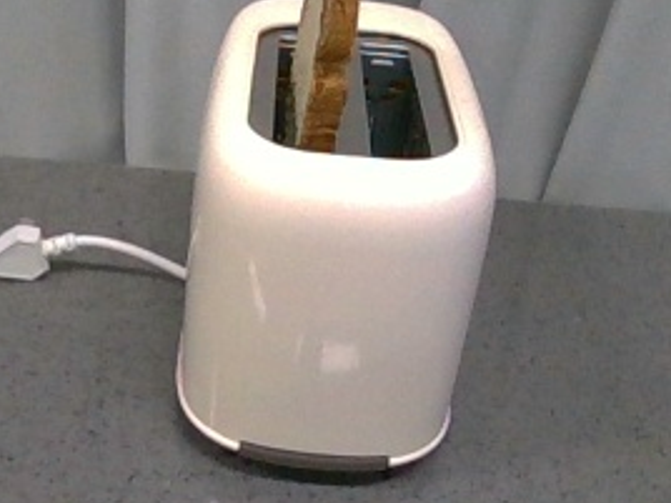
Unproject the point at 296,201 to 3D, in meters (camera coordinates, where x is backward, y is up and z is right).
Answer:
(-0.404, 0.020, -0.016)

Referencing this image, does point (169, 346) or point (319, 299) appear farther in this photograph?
point (169, 346)

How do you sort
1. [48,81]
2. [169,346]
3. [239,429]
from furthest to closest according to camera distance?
[48,81]
[169,346]
[239,429]

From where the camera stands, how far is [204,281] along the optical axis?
1.442ft

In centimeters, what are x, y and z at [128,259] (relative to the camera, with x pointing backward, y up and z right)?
(-62.0, -0.5, -13.0)

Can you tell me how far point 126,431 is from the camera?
19.42 inches

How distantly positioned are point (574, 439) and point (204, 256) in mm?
229

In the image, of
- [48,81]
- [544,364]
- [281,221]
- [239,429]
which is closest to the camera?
[281,221]

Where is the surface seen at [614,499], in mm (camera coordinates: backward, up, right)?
(-504, -121, 134)

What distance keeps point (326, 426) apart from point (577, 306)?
245 millimetres

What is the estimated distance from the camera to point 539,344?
606mm

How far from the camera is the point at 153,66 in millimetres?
677

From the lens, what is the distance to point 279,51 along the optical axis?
0.522 meters

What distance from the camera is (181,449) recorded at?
0.489 m

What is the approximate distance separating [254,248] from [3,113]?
0.371 m

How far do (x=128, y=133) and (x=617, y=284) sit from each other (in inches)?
13.60

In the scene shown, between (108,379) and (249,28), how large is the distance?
7.80 inches

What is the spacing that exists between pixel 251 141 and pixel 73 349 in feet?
0.645

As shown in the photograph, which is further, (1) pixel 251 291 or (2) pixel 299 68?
(2) pixel 299 68

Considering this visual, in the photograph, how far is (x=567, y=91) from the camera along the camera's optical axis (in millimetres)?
712

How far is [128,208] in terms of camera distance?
674 millimetres

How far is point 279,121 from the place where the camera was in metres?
0.501

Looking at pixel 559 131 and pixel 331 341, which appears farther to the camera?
pixel 559 131
